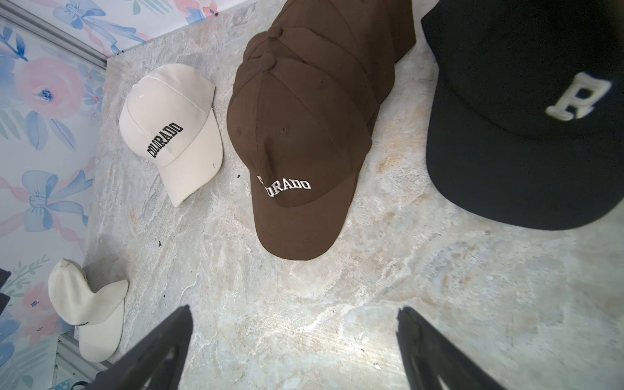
To get the black cap near (x=525, y=140) over to the brown cap near (x=300, y=137), would it have to go right or left in the image?
A. left B. right
A

Advancing 7cm: do the gripper fingertips stop short of the black cap near (x=525, y=140)?
A. Yes B. No
A

